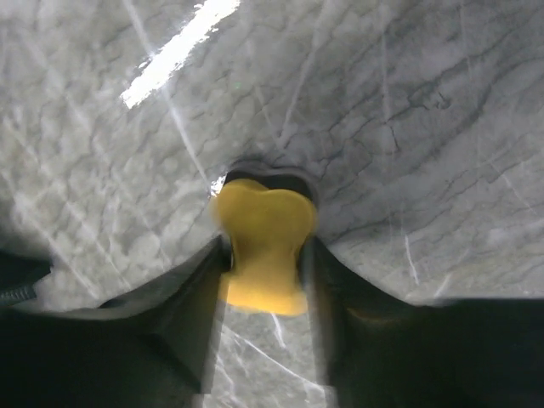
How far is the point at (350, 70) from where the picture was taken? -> 107mm or so.
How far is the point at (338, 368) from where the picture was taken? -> 75mm or so.
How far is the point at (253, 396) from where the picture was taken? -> 251mm or so.
